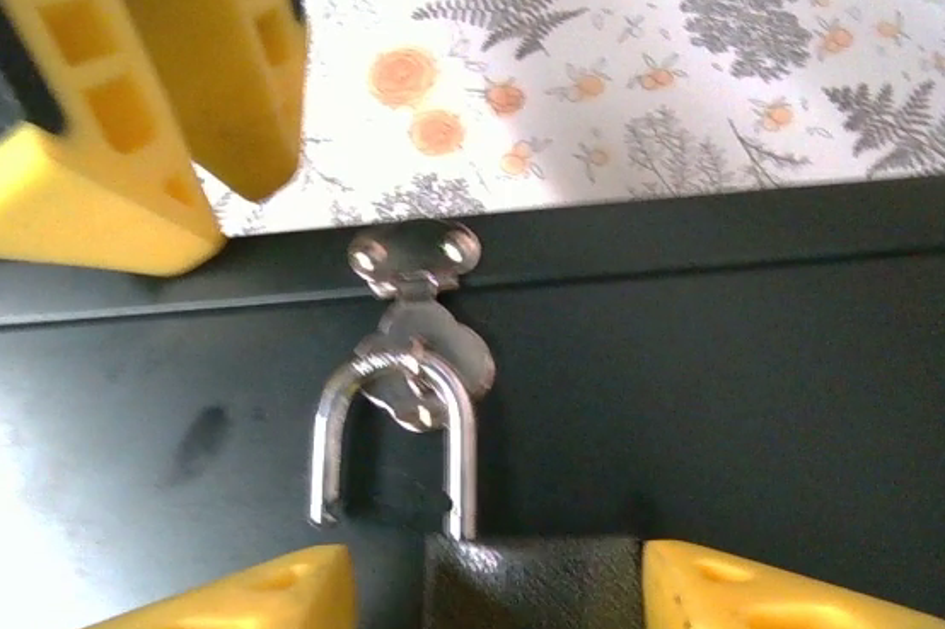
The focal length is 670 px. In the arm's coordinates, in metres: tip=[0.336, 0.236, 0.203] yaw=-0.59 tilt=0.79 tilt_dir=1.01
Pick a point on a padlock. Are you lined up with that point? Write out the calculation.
Padlock: at (533, 624)
Going straight down, the gripper lands at: (497, 573)
Offset right in the image ≈ 0.004 m
Offset up in the image ≈ -0.007 m
Image right, in the arm's axes = (cos(yaw), sin(yaw)) = (cos(-0.59), sin(-0.59)) = (0.831, -0.556)
Image up, in the arm's axes = (-sin(yaw), cos(yaw)) = (0.556, 0.831)
Move = offset right × image right + offset up × image up = 0.004 × (0.831, -0.556) + (-0.007) × (0.556, 0.831) = (-0.001, -0.008) m
Target = tip + move = (0.336, 0.236) + (-0.001, -0.008) = (0.335, 0.228) m
Length of the move = √((-0.001)² + (-0.008)²) = 0.008 m
Lined up (within 0.02 m)? 0.008 < 0.02, so yes
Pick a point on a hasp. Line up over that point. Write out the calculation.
Hasp: at (418, 271)
Going straight down, the gripper lands at: (497, 573)
Offset right in the image ≈ -0.013 m
Offset up in the image ≈ 0.050 m
Image right, in the arm's axes = (cos(yaw), sin(yaw)) = (cos(-0.59), sin(-0.59)) = (0.831, -0.556)
Image up, in the arm's axes = (-sin(yaw), cos(yaw)) = (0.556, 0.831)
Move = offset right × image right + offset up × image up = -0.013 × (0.831, -0.556) + 0.050 × (0.556, 0.831) = (0.017, 0.049) m
Target = tip + move = (0.336, 0.236) + (0.017, 0.049) = (0.353, 0.285) m
Length of the move = √(0.017² + 0.049²) = 0.052 m
Lined up to begin with (within 0.02 m)? 0.052 ≥ 0.02, so no
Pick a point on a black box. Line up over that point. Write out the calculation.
Black box: at (758, 370)
Going straight down, the gripper lands at: (497, 573)
Offset right in the image ≈ 0.043 m
Offset up in the image ≈ 0.031 m
Image right, in the arm's axes = (cos(yaw), sin(yaw)) = (cos(-0.59), sin(-0.59)) = (0.831, -0.556)
Image up, in the arm's axes = (-sin(yaw), cos(yaw)) = (0.556, 0.831)
Move = offset right × image right + offset up × image up = 0.043 × (0.831, -0.556) + 0.031 × (0.556, 0.831) = (0.053, 0.002) m
Target = tip + move = (0.336, 0.236) + (0.053, 0.002) = (0.389, 0.238) m
Length of the move = √(0.053² + 0.002²) = 0.053 m
Lined up to begin with (within 0.02 m)? 0.053 ≥ 0.02, so no
